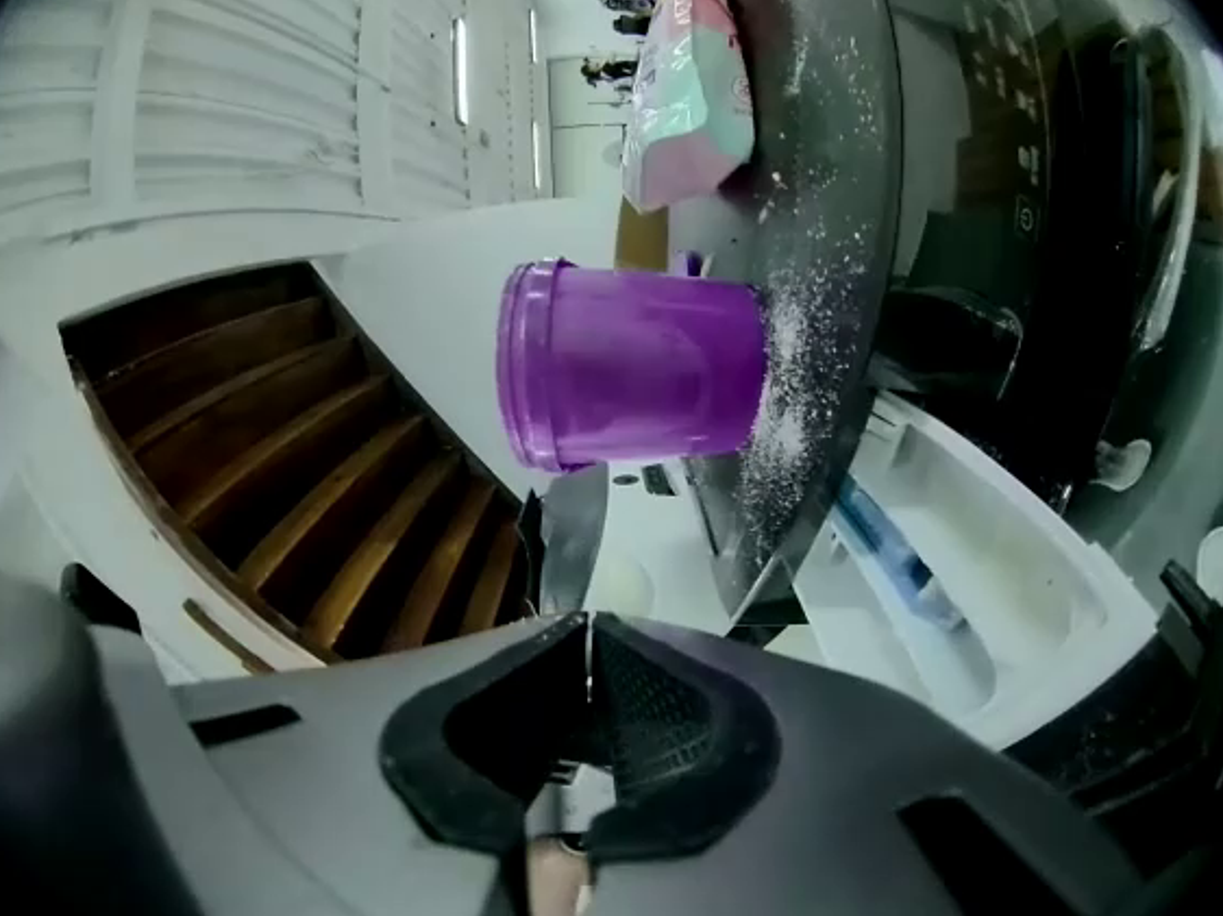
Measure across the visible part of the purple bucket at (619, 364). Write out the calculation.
True size ≈ 12.4 cm
Edge pixels: (631, 273), (631, 458)
Size in the image = 458 - 273 = 185 px
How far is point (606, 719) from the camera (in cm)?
9.4
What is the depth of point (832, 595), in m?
0.195
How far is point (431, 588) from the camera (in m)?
1.205
